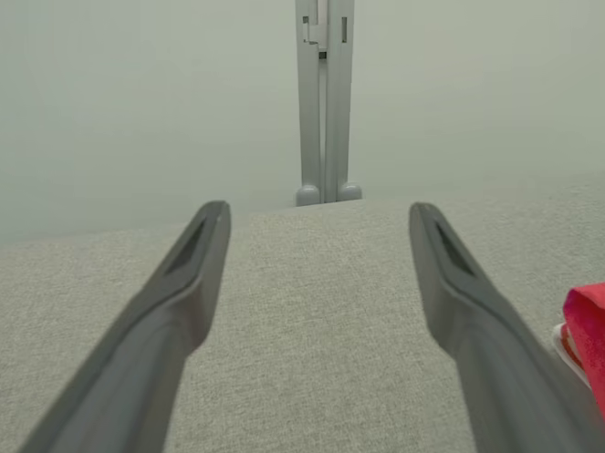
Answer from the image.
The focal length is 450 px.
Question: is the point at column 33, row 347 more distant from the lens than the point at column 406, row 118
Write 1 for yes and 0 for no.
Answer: 0

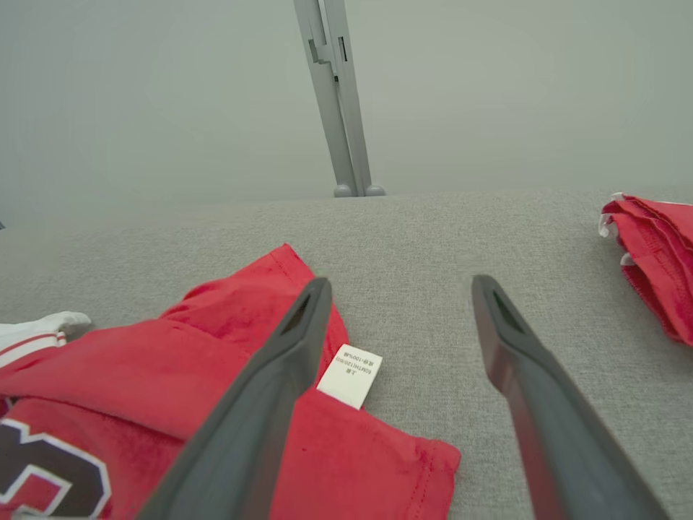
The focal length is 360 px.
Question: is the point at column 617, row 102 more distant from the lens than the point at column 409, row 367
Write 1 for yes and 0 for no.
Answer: 1

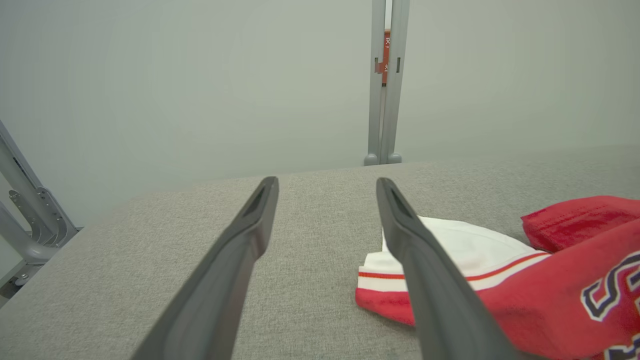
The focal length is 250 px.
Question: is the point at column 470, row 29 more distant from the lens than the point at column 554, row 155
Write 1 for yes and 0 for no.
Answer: 1

